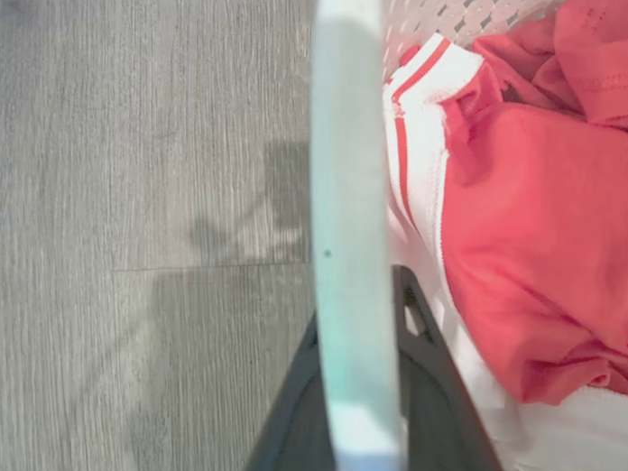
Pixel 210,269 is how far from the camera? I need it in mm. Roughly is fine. 287
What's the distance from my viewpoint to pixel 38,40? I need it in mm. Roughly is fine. 292
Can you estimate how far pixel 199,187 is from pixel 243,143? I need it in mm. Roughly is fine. 38
